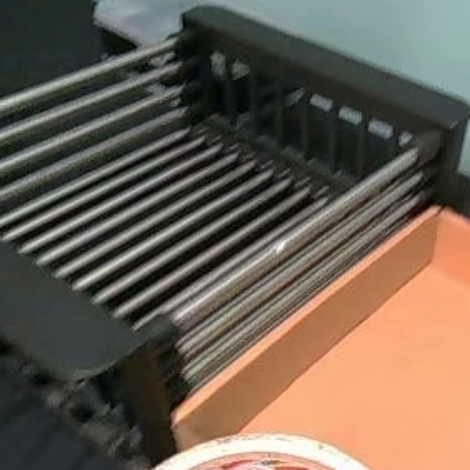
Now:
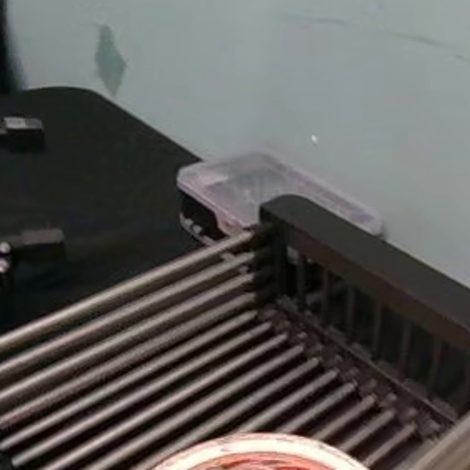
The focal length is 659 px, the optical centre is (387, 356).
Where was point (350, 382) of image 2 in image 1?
[284, 179]
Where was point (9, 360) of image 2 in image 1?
out of view
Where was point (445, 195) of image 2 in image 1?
[361, 3]
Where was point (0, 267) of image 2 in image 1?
out of view
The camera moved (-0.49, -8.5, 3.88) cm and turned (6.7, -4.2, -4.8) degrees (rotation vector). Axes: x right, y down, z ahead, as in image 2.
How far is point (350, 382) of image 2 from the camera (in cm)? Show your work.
Same point in image 1: (284, 179)
Lens distortion: small
Without the rotation = (284, 179) rotated by (-6.7, 4.2, 4.8) degrees = (346, 255)
Parallax in y = 255 - 382 = -127 px
Pixels from centre = 255 - 356 = -101 px
Depth = (focal length * move down - pixels from centre * move ahead) / parallax = (659 * (-8.5) - (-101) * 3.88) / (-127) = (-5601.5 - (-391.88)) / (-127) = -5209.62 / (-127) = 41.0 cm
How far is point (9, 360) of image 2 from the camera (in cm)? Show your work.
Same point in image 1: out of view, so can't triangulate
Estimated depth ≈ 32.8 cm
